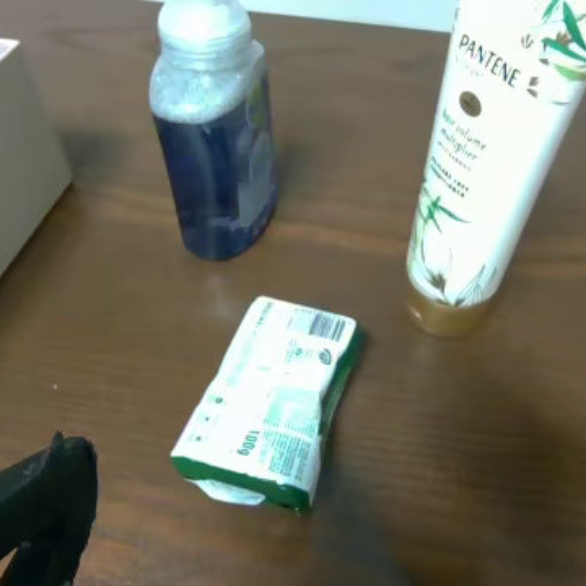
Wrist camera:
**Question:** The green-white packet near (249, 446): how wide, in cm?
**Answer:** The breadth of the green-white packet near (249, 446) is about 5.1 cm.

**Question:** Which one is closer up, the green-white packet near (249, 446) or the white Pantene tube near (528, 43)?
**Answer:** Between the green-white packet near (249, 446) and the white Pantene tube near (528, 43), the one that comes first in depth is the white Pantene tube.

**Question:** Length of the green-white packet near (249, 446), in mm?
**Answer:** A ruler laid along the green-white packet near (249, 446) would read about 87 mm.

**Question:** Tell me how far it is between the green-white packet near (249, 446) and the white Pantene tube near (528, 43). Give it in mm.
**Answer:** Taking depth into account, the green-white packet near (249, 446) and the white Pantene tube near (528, 43) are 168 mm apart.

